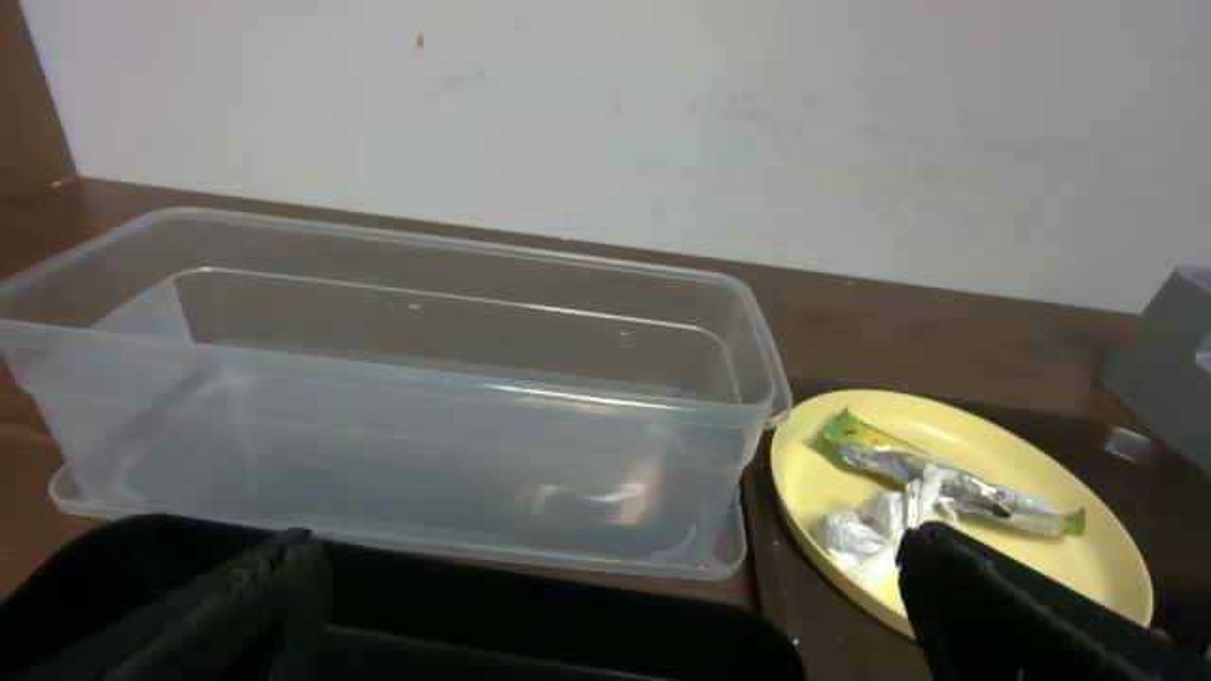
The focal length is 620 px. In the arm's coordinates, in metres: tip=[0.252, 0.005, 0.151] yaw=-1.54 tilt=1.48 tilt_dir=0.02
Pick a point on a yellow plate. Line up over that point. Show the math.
Yellow plate: pixel (1094, 560)
Where the gripper would land: below the image
Gap right in the image: about 0.271 m
Gap up in the image: about 0.145 m
Image right, in the arm's axes = (cos(yaw), sin(yaw)) = (cos(-1.54), sin(-1.54)) = (0.031, -1.000)
Image up, in the arm's axes = (-sin(yaw), cos(yaw)) = (1.000, 0.031)
Move = gap right * image right + gap up * image up = 0.271 * (0.031, -1.000) + 0.145 * (1.000, 0.031) = (0.153, -0.267) m
New position = tip + move = (0.252, 0.005) + (0.153, -0.267) = (0.405, -0.262) m
Distance to move = sqrt(0.153^2 + (-0.267)^2) = 0.308 m
Already lined up (within 0.02 m)? 0.308 >= 0.02, so no
